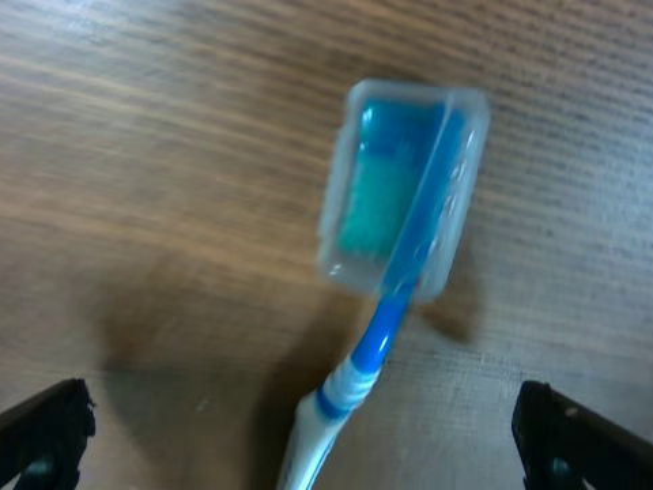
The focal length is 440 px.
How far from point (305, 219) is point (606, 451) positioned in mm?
64

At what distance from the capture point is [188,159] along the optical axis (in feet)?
0.276

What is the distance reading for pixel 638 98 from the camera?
87 mm

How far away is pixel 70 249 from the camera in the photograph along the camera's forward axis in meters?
0.090

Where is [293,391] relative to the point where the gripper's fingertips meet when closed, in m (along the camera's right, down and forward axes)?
(-0.003, 0.003, 0.015)

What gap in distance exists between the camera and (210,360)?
0.104m

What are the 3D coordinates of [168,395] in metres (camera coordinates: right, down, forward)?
(-0.039, 0.037, 0.107)

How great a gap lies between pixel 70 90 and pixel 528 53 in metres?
0.083

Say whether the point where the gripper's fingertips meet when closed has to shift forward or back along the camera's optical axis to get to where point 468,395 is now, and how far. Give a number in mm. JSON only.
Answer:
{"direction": "forward", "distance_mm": 21}

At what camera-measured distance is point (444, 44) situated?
3.15 inches

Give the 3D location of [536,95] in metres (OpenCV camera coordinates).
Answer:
(0.040, -0.028, 0.085)

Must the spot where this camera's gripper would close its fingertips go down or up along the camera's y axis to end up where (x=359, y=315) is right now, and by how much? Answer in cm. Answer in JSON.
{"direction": "up", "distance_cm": 1.8}

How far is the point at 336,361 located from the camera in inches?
4.22

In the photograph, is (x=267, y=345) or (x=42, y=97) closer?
(x=42, y=97)

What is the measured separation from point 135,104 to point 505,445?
126mm

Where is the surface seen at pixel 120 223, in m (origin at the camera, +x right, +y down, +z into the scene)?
(-0.042, -0.004, 0.088)

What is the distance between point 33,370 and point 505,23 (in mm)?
125

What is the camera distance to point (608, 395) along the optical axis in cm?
12.0

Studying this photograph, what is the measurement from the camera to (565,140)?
89 millimetres

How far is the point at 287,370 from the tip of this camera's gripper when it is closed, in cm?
1.3

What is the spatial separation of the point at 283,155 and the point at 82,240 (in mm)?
46

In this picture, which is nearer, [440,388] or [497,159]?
[497,159]

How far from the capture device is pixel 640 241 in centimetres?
10.1

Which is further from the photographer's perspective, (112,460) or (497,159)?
(112,460)

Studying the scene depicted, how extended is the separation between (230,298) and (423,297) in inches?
1.72
